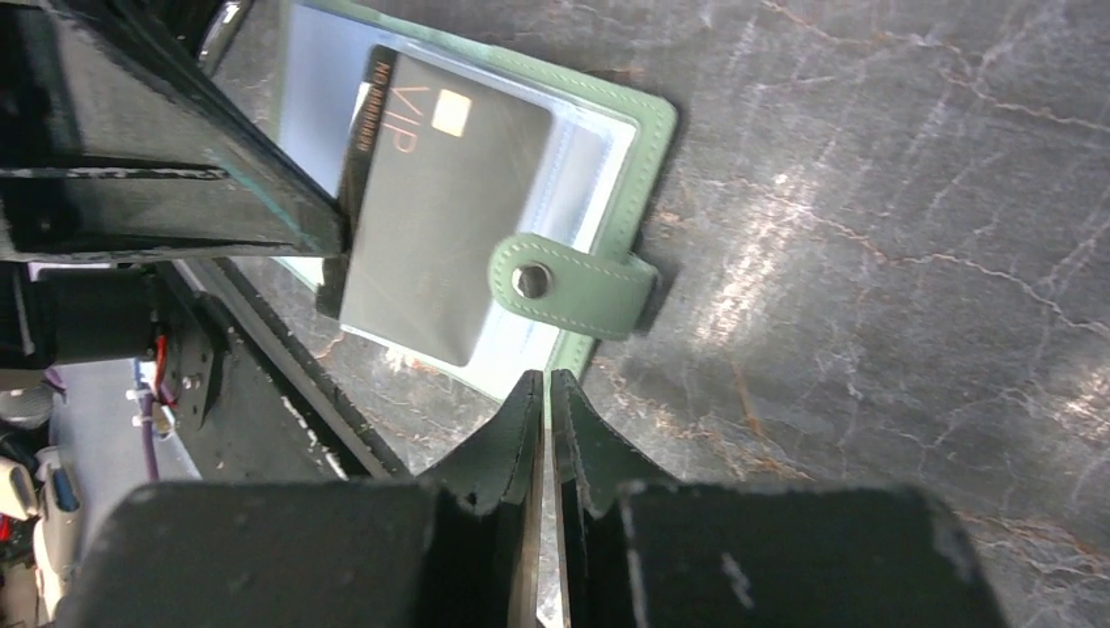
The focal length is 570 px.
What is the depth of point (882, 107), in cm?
12.1
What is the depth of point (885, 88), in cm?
12.0
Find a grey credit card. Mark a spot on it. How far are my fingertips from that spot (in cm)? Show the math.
Where the fingertips would meet: at (547, 381), depth: about 14.9 cm
Grey credit card: at (449, 136), depth: about 16.1 cm
Ahead = object depth - fingertip depth = 16.1 - 14.9 = 1.2 cm
Right of the fingertips: about -2.8 cm
Down from the fingertips: about -6.8 cm
Distance = sqrt(ahead^2 + right^2 + down^2) = sqrt(1.2^2 + (-2.8)^2 + (-6.8)^2) = 7.5 cm
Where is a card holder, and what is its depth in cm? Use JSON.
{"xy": [568, 281], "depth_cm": 13.9}
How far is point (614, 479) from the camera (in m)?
0.077
